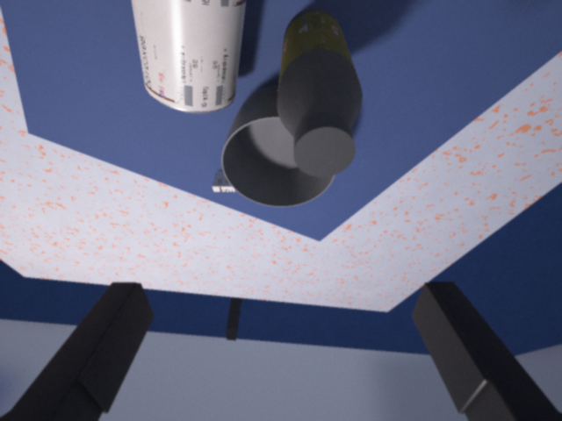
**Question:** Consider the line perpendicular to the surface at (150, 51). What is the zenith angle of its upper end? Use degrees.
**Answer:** about 32 degrees

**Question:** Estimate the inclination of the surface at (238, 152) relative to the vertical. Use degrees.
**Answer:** about 7 degrees

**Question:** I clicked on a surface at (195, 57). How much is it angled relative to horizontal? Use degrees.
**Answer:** about 19 degrees

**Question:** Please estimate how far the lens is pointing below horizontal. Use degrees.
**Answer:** about 40 degrees

